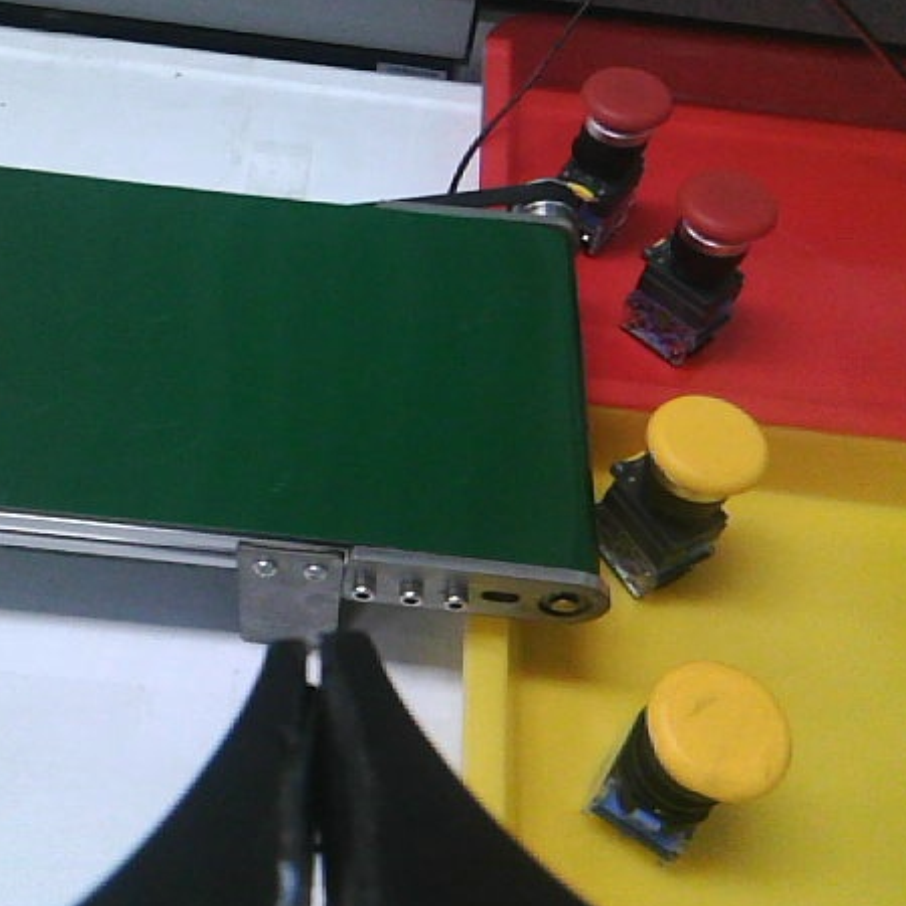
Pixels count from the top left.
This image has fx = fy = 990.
**Question:** The red button seen at <629, 99> — how wide is it in reality?
**Answer:** ~3.5 centimetres

**Question:** Is it the red button seen at <629, 99> or the yellow button seen at <717, 729> that's farther from the camera?
**Answer:** The red button

**Question:** what is distance between the yellow button seen at <717, 729> and the red tray seen at <842, 341>
**Answer:** ~25.1 centimetres

**Question:** What's nearer the camera in this picture, the red tray seen at <842, 341> or the yellow tray seen at <830, 592>?
**Answer:** The yellow tray

